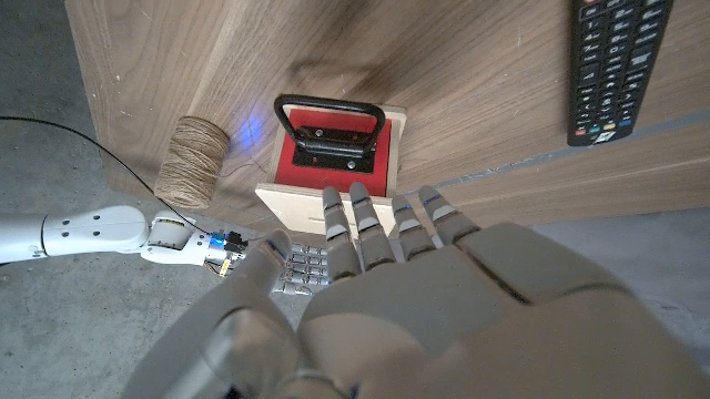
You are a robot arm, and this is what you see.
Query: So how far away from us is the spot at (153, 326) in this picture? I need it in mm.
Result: 747
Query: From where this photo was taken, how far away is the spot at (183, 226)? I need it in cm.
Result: 47.2
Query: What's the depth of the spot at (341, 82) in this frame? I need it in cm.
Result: 25.0
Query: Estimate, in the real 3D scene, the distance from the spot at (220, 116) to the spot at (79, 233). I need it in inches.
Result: 12.1
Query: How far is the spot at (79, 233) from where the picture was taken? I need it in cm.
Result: 39.6
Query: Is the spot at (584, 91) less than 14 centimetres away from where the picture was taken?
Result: No
